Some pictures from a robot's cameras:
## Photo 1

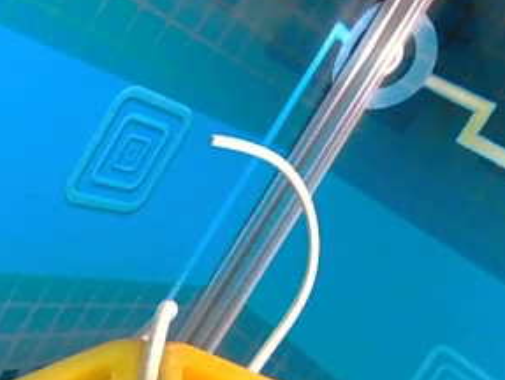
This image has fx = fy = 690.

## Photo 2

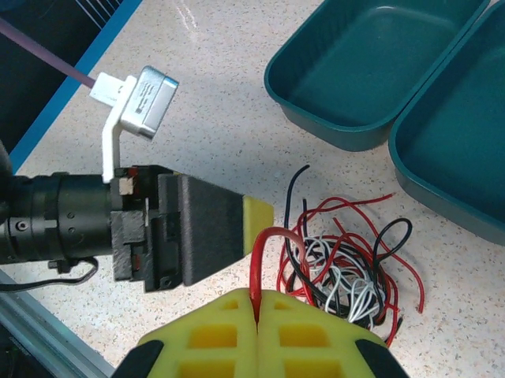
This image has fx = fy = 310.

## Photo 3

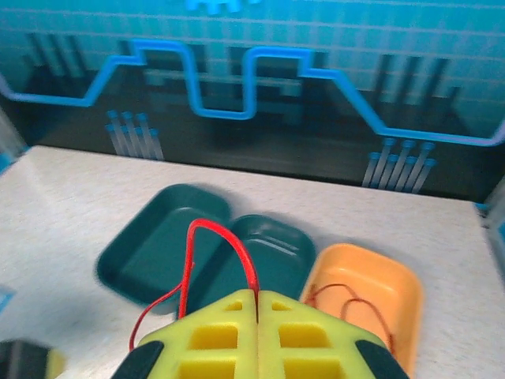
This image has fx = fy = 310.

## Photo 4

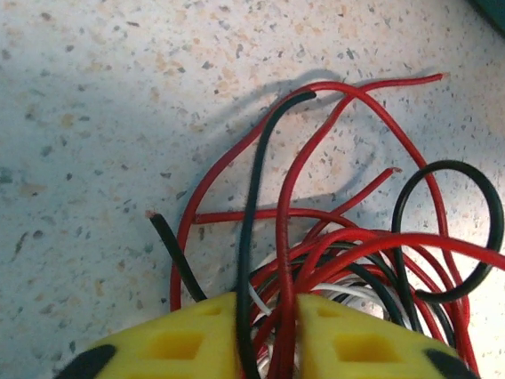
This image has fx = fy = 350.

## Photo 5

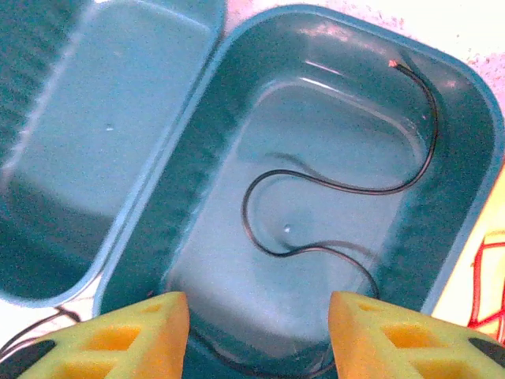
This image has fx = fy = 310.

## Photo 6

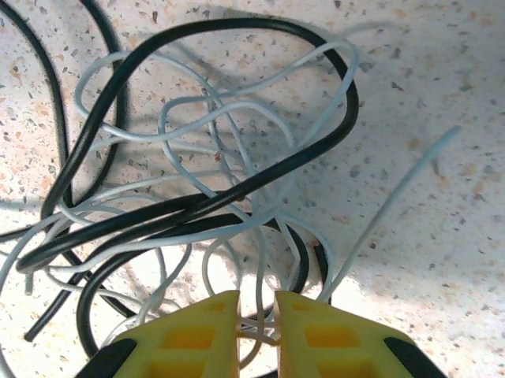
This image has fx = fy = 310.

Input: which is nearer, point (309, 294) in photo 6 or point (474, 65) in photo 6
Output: Point (474, 65) in photo 6 is nearer the lens.
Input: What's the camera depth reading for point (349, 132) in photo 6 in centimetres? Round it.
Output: Looks like 10 centimetres.
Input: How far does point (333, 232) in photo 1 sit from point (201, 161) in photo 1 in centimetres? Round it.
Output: ~21 centimetres
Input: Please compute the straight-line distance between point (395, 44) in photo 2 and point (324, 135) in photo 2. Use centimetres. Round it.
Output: It's about 17 centimetres.
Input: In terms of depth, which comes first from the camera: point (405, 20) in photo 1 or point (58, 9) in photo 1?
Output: The closer one is point (58, 9) in photo 1.
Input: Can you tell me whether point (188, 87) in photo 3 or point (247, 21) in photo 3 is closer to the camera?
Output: point (247, 21) in photo 3
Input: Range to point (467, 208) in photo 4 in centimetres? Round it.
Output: 20 centimetres or so.
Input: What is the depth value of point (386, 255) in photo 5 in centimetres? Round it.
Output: About 21 centimetres.
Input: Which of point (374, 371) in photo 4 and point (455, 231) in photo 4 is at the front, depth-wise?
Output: That's point (374, 371) in photo 4.
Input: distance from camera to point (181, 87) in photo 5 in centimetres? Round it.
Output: 25 centimetres.
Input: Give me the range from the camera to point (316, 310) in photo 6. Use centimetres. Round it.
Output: Somewhere near 8 centimetres.
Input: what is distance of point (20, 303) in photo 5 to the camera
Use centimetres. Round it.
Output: About 18 centimetres from the camera.
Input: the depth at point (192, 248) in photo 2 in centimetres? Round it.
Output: That's 16 centimetres.
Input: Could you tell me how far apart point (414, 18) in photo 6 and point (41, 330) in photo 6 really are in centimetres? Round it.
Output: Straight line: 19 centimetres.
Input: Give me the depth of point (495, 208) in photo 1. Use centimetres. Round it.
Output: Roughly 74 centimetres from the viewpoint.
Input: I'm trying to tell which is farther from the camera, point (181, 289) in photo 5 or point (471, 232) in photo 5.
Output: That's point (181, 289) in photo 5.
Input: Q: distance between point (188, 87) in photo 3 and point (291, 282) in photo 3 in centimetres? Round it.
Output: About 43 centimetres.
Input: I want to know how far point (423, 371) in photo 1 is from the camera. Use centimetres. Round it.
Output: 76 centimetres from the camera.
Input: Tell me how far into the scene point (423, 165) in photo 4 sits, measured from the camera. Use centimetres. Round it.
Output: It's about 16 centimetres away.
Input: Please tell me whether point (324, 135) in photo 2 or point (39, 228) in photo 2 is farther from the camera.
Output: My answer is point (324, 135) in photo 2.
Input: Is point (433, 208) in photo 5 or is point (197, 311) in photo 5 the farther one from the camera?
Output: point (197, 311) in photo 5
